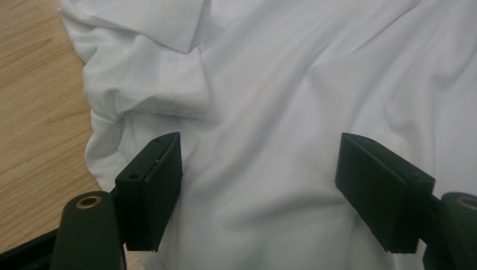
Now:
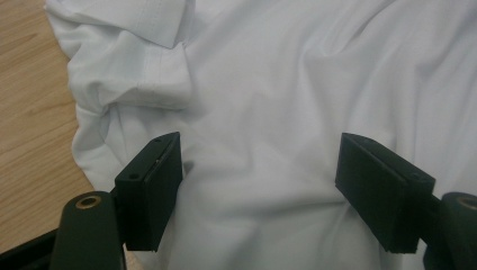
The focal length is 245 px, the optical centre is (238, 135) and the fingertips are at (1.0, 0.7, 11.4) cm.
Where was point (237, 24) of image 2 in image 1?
[256, 29]
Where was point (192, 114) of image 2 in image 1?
[208, 122]
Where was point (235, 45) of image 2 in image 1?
[254, 51]
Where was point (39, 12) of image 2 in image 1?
[54, 16]
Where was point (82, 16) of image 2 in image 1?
[97, 19]
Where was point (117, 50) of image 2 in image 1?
[133, 54]
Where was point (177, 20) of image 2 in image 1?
[195, 26]
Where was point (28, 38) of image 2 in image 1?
[43, 43]
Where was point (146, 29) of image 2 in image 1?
[162, 34]
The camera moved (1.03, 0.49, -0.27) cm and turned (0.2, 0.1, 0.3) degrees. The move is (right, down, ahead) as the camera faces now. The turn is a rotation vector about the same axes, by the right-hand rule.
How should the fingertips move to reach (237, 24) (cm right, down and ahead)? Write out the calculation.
Match in image 1: (256, 29)
Lens distortion: small
With the camera's turn undone = (256, 29) rotated by (-0.2, -0.1, -0.3) degrees = (255, 30)
Parallax in x = 255 − 237 = 18 px
Pixels from centre = 255 − 238 = 17 px
Depth = (focal length × move right − pixels from centre × move ahead) / parallax = (245 × 1.03 − 17 × (-0.27)) / 18 = (252.35 − (-4.59)) / 18 = 256.94 / 18 = 14.3 cm
Right of the camera = (x − centre x) × depth / focal length = (237 − 238) × 14.3 / 245 = -0.1 cm
Down from the camera = (y − centre y) × depth / focal length = (24 − 135) × 14.3 / 245 = -6.5 cm
From the fingertips = (right, down, depth) − fingertips = (-0.1, -6.5, 14.3) − (1.0, 0.7, 11.4) = (-1.1, -7.2, 2.9) cm
Is that point where the fingertips would close? no
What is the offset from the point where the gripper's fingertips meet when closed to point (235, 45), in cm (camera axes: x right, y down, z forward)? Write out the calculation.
Match in image 1: (254, 51)
Lens distortion: small
With the camera's turn undone = (254, 51) rotated by (-0.2, -0.1, -0.3) degrees = (253, 52)
Parallax in x = 253 − 235 = 18 px
Pixels from centre = 253 − 238 = 15 px
Depth = (focal length × move right − pixels from centre × move ahead) / parallax = (245 × 1.03 − 15 × (-0.27)) / 18 = (252.35 − (-4.05)) / 18 = 256.4 / 18 = 14.2 cm
Right of the camera = (x − centre x) × depth / focal length = (235 − 238) × 14.2 / 245 = -0.2 cm
Down from the camera = (y − centre y) × depth / focal length = (45 − 135) × 14.2 / 245 = -5.2 cm
From the fingertips = (right, down, depth) − fingertips = (-0.2, -5.2, 14.2) − (1.0, 0.7, 11.4) = (-1.2, -5.9, 2.8) cm
Is that point where the fingertips would close? no
